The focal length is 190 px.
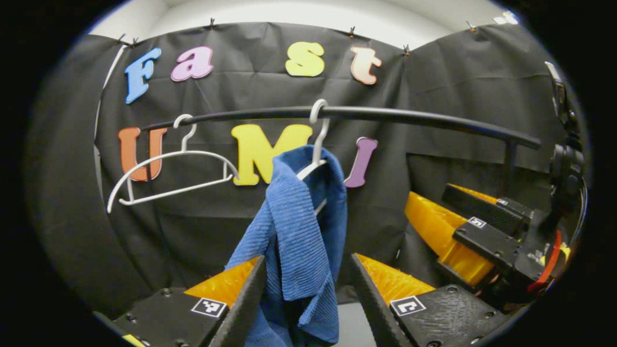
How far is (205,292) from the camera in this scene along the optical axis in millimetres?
67

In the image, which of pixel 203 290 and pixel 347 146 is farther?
pixel 347 146

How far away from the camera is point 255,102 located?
72.4cm

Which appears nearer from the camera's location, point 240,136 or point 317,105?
point 317,105

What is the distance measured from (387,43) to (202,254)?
170.9 cm

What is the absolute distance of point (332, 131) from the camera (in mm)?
841

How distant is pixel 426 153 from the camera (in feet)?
2.49

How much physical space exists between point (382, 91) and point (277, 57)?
55.4 cm

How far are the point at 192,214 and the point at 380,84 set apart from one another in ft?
3.87

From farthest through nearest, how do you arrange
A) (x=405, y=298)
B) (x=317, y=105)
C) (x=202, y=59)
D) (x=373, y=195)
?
1. (x=373, y=195)
2. (x=202, y=59)
3. (x=317, y=105)
4. (x=405, y=298)

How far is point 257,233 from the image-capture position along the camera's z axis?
13.1cm

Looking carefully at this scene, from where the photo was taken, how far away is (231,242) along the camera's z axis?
2.694 ft

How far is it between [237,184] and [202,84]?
525 mm

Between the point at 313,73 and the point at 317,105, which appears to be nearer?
the point at 317,105

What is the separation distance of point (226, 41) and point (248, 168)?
693 millimetres

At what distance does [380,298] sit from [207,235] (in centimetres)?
92.5

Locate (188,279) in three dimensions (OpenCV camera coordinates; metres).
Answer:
(-0.728, 0.726, 0.803)

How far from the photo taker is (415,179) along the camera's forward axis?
2.841 feet

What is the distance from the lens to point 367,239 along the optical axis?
0.96 metres

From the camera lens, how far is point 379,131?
890mm

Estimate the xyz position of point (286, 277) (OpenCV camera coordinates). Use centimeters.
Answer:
(-1.5, 8.3, 11.4)

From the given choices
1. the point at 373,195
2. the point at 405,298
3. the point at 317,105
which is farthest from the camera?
the point at 373,195

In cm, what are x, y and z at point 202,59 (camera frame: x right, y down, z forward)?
(-46.8, -57.4, 59.1)
